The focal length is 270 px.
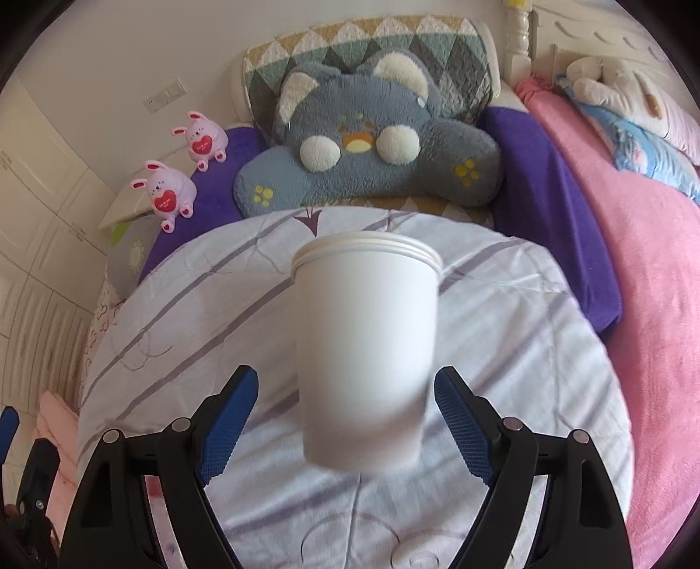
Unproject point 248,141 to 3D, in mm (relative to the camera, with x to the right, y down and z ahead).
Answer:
(-268, -442, 624)

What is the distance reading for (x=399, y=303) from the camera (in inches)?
3.97

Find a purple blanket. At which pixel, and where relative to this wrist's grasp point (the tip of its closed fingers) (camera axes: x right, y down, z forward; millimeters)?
(551, 197), offset (338, -205, 193)

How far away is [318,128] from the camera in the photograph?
0.53 meters

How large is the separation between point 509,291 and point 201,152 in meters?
0.73

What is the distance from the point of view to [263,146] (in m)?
0.67

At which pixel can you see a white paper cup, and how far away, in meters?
(366, 350), 0.098 meters

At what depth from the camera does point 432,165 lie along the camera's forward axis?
0.51m

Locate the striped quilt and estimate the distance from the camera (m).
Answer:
(502,315), 0.139 m

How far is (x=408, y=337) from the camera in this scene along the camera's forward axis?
0.10 metres

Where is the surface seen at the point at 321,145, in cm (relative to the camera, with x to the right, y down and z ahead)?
(-5.2, -34.6, 53.4)

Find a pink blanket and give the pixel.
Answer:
(647, 306)

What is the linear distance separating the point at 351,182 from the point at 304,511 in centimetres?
61.7

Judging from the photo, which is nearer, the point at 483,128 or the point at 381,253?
the point at 381,253

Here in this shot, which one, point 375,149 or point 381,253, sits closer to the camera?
point 381,253

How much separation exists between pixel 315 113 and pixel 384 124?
0.16 meters

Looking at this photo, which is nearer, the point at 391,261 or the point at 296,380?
the point at 391,261

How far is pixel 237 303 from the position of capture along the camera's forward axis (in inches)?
7.46

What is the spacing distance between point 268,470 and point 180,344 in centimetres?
12.2

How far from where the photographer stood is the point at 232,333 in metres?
0.18

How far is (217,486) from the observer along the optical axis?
13.4 centimetres
